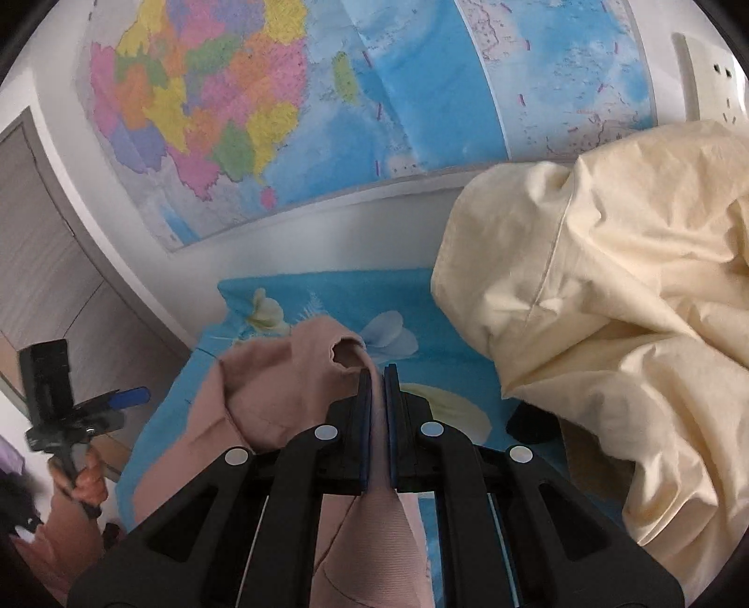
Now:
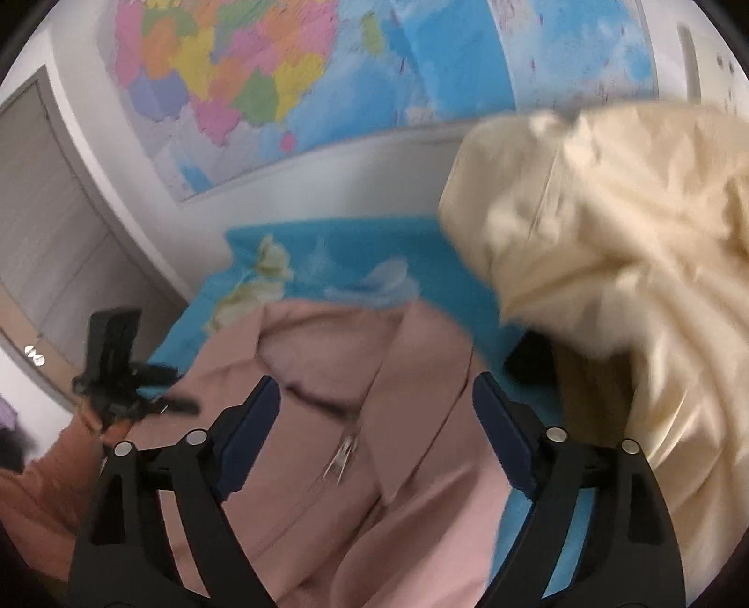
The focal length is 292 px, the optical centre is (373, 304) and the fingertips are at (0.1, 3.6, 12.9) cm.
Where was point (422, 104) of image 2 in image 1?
[404, 152]
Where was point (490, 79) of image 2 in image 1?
[477, 119]
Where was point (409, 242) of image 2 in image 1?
[404, 295]
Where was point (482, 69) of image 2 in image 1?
[467, 108]
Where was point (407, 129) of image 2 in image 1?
[391, 182]
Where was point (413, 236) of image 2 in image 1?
[407, 290]
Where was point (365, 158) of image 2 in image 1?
[350, 214]
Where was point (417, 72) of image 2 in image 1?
[395, 118]
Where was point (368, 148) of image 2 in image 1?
[352, 203]
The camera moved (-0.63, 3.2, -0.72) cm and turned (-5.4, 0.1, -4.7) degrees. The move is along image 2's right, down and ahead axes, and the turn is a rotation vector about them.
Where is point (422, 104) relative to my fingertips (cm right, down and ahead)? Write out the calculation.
In image 1: (404, 152)
Lens distortion: too large to triangulate
Depth by eye ≈ 18.9 cm
Right of the camera ≈ 3.9 cm
Down from the camera ≈ -15.9 cm
Offset = (right, down, depth) - fingertips = (3.9, -15.9, 18.9) - (0.1, 3.6, 12.9) = (3.8, -19.5, 6.0) cm
Would the fingertips close on that exact spot? no
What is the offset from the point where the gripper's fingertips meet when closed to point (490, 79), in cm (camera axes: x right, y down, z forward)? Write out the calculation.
In image 1: (477, 119)
Lens distortion: too large to triangulate
Depth by eye ≈ 14.7 cm
Right of the camera ≈ 8.3 cm
Down from the camera ≈ -15.9 cm
Offset = (right, down, depth) - fingertips = (8.3, -15.9, 14.7) - (0.1, 3.6, 12.9) = (8.2, -19.5, 1.8) cm
Would the fingertips close on that exact spot? no
